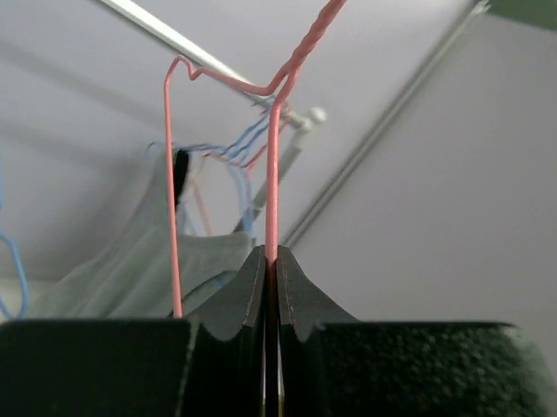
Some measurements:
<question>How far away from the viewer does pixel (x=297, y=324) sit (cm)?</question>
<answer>7.3 cm</answer>
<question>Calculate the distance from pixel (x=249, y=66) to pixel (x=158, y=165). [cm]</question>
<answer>24.4 cm</answer>
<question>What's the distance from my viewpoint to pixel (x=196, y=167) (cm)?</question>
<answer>70.2 cm</answer>
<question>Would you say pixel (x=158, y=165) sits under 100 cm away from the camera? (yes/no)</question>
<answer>yes</answer>
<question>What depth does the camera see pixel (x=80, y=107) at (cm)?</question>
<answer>54.9 cm</answer>
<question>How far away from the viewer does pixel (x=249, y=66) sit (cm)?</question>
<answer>65.3 cm</answer>
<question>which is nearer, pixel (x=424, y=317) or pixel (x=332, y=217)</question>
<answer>pixel (x=424, y=317)</answer>
